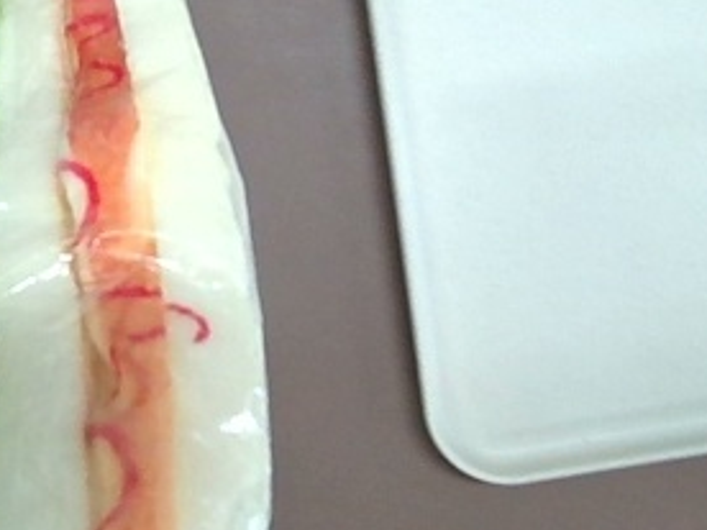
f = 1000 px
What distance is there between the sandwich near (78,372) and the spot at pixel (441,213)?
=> It comes to 291 mm.
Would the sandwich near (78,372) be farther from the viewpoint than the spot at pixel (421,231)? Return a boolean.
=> False
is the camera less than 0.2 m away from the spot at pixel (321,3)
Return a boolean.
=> False
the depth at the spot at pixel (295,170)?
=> About 396 mm.
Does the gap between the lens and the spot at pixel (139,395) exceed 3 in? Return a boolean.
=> True
